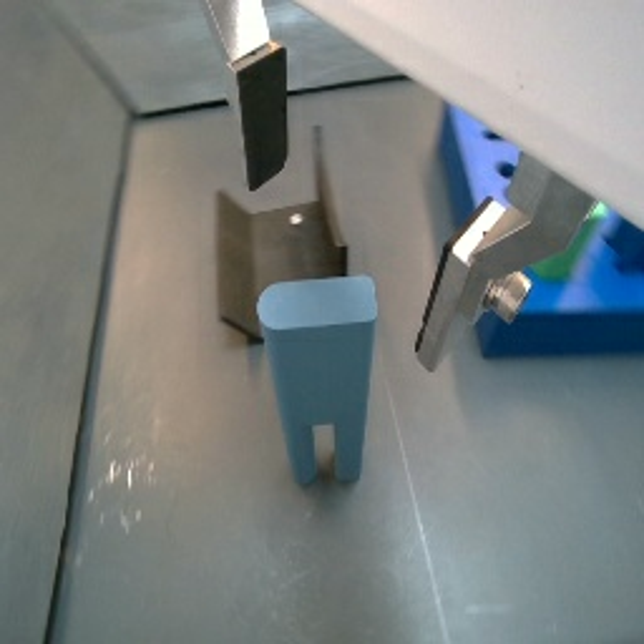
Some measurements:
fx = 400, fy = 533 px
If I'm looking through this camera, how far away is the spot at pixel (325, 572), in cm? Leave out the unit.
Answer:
26.5
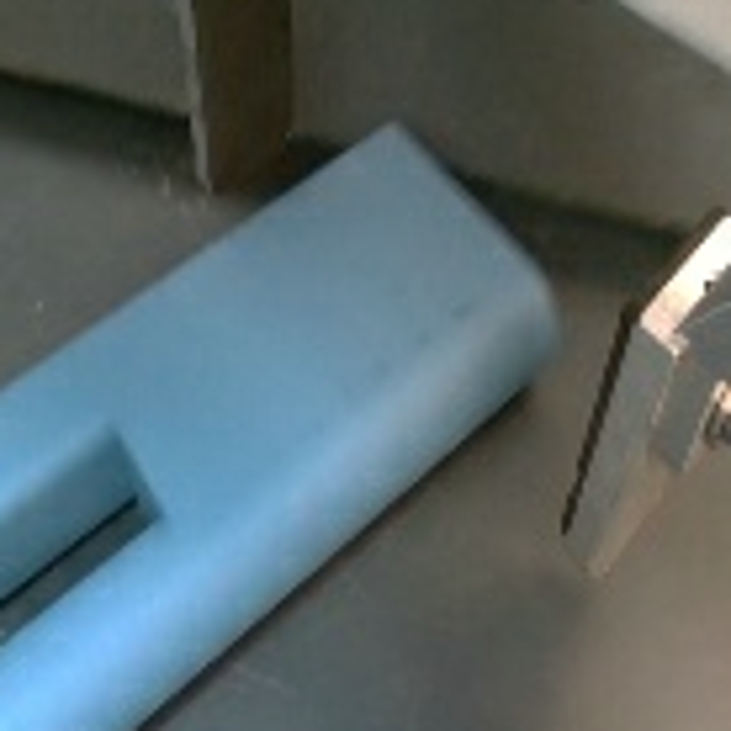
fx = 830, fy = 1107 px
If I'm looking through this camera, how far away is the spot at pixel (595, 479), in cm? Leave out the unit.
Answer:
12.7
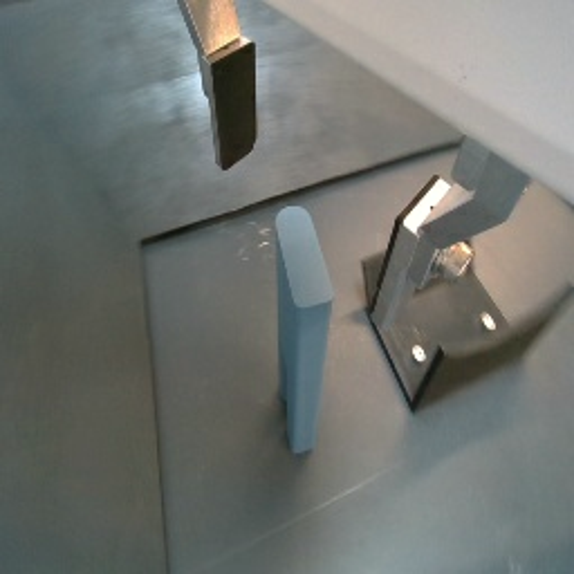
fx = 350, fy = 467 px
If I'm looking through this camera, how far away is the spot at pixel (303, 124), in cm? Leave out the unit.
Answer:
41.3
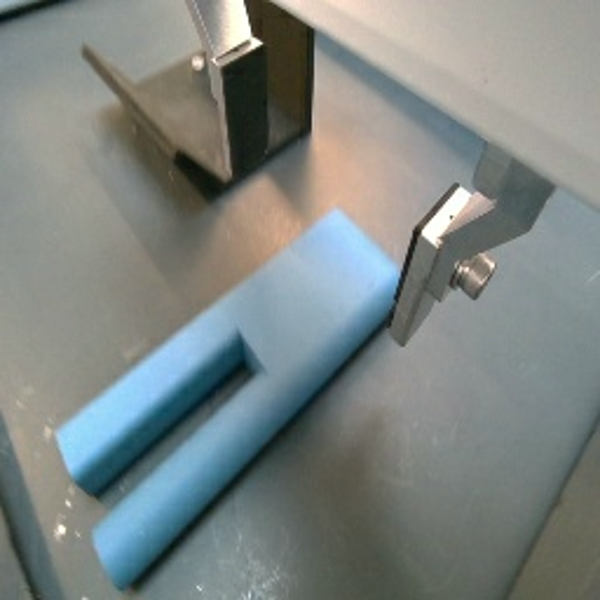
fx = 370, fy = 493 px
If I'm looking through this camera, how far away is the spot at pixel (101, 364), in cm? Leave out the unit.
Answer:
17.6
